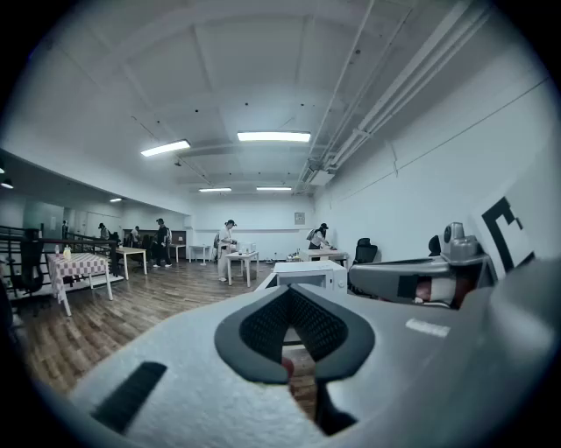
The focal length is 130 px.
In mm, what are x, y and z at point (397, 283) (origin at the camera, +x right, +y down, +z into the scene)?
(98, 54, 88)

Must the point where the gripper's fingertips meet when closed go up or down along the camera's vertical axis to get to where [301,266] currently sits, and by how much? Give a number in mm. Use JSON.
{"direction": "down", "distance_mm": 253}

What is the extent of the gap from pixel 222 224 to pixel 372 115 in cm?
595.2

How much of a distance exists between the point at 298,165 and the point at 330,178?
109.5 cm

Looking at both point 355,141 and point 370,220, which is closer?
point 355,141

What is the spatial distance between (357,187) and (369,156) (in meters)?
0.755

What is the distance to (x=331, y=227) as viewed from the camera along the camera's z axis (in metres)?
4.151

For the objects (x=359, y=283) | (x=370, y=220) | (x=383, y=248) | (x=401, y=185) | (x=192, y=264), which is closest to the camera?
(x=359, y=283)

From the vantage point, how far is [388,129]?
5.372ft

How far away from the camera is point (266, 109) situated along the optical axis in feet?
7.079

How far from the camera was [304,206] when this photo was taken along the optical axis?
5922 millimetres

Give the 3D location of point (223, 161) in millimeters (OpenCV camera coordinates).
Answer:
(-1866, -1879, 3683)

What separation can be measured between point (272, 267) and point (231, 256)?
2.202 meters

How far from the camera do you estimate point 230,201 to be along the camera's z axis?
556.9 cm

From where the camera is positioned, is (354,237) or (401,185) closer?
(401,185)

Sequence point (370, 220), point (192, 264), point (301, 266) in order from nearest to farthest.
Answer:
point (301, 266) → point (370, 220) → point (192, 264)

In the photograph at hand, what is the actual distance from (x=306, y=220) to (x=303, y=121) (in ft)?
13.418

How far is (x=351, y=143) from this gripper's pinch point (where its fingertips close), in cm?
264.3

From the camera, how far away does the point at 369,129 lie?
161.3 cm

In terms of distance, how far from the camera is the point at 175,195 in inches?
167.04

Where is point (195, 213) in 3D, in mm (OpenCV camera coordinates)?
(-4058, -406, 5357)

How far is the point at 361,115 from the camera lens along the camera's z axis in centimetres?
197.8

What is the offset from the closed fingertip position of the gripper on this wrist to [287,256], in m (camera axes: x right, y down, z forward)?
(0.125, 1.235, 4.669)

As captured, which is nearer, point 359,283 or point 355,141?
point 359,283

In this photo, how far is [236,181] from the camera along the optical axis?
463.7 cm

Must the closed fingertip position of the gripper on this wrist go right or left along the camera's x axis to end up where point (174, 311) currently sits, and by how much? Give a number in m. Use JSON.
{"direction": "left", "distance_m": 1.773}

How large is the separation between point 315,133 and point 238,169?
8.886ft
